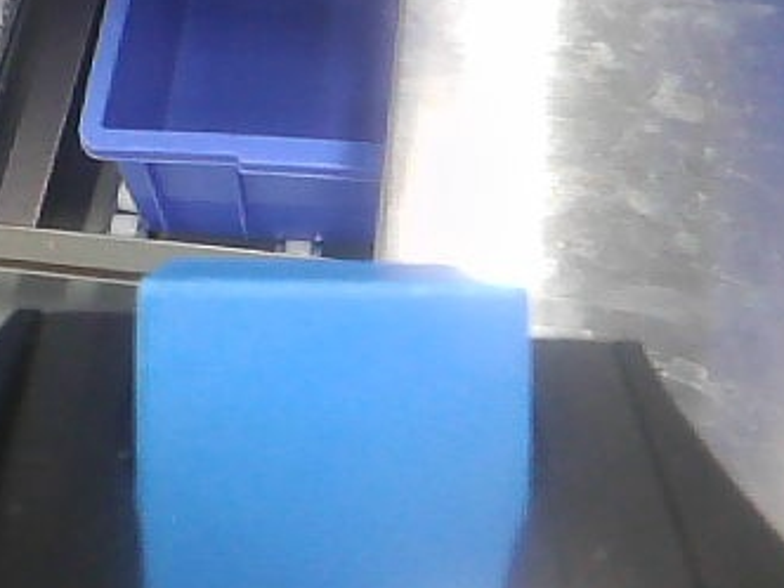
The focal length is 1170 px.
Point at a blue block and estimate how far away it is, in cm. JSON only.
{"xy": [338, 473], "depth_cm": 9.6}
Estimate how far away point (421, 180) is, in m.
0.290
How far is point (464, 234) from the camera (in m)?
0.280
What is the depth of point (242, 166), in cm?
76.1
